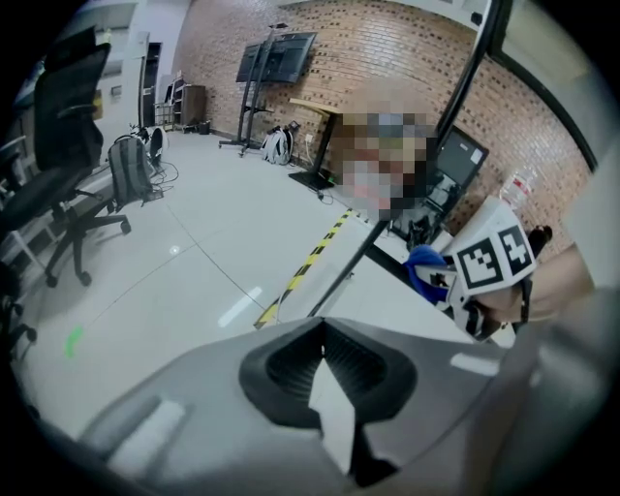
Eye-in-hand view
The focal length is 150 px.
### Taking 0.44 m as the threshold, is the spot at (339, 280) beyond it from the camera? Return a boolean.
False

### which one is more distant the spot at (319, 209) or the spot at (292, 180)
spot at (292, 180)

### Looking at this photo, what's the depth of the spot at (192, 302), in meters? Number only.
0.388

### distance from camera to the spot at (198, 322), in meters? Number only.
0.358

### Is the spot at (284, 233) in excess of 2 m from the lens? Return a boolean.
False

### how far is it the spot at (223, 255) to the spot at (284, 233)
Measure in meters. Number only.
0.319

### What depth does the camera see the spot at (223, 255) at, in meters? Number only.
0.554

### Distance, the spot at (292, 180) to the spot at (319, 209), in meters? Number only.
0.487

